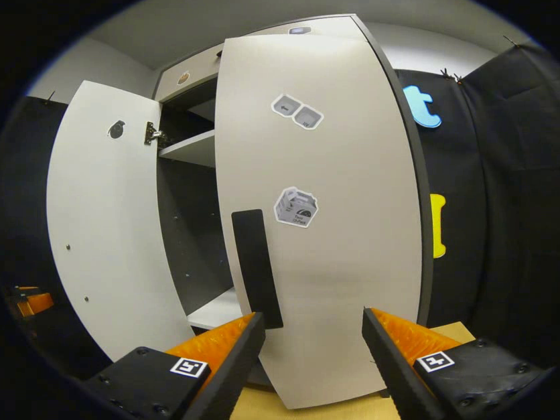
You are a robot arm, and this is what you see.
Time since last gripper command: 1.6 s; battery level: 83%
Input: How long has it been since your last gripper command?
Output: It has been 1.6 s since my last gripper command.
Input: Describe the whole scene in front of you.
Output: A tall, light-coloured cabinet with stickers on it stands in front of dark curtains, with its left door swung open to show shelves inside. The right door has a long black strip along its edge. Blue and yellow shapes hang on the dark fabric to the right, and two orange-and-black gripper fingers reach in from the bottom.
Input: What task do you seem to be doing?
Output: I seem to be opening or closing the doors of a cabinet.
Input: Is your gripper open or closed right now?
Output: It is open.
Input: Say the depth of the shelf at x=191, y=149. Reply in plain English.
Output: I'd estimate 17.6 inches.
